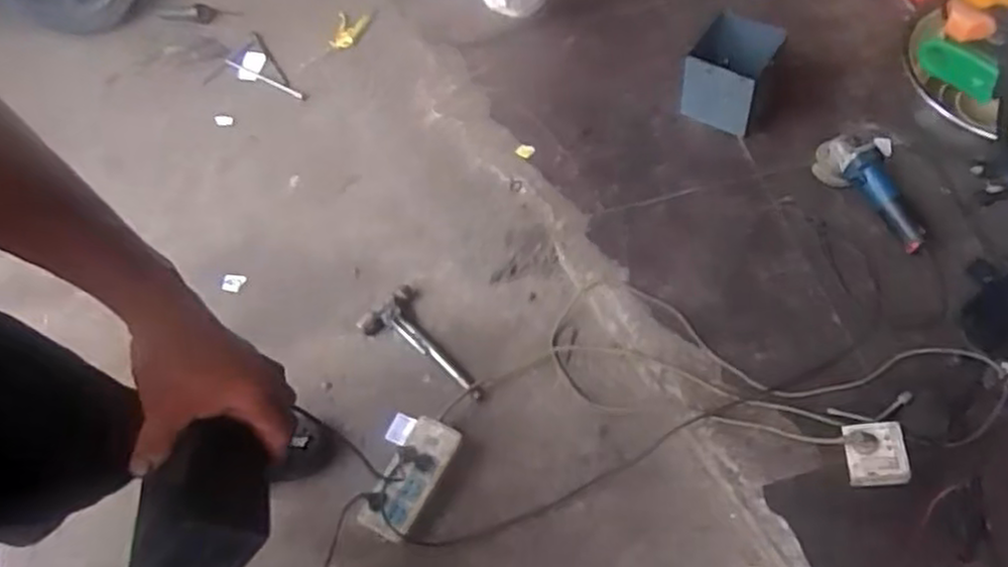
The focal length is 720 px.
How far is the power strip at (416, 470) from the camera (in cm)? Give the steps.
Edges: (433, 419), (372, 532)
Actual span ≈ 20.8 cm
Apparent span = √((433 - 372)² + (532 - 419)²) = 128 px
Distance from the camera = focal length · actual span / apparent span = 720 · 20.8 / 128 = 117.0 cm
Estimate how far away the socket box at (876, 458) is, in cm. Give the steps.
Edges: (845, 454), (908, 454)
Actual span ≈ 9.8 cm
Apparent span = 908 - 845 = 63 px
Distance from the camera = focal length · actual span / apparent span = 720 · 9.8 / 63 = 112.0 cm
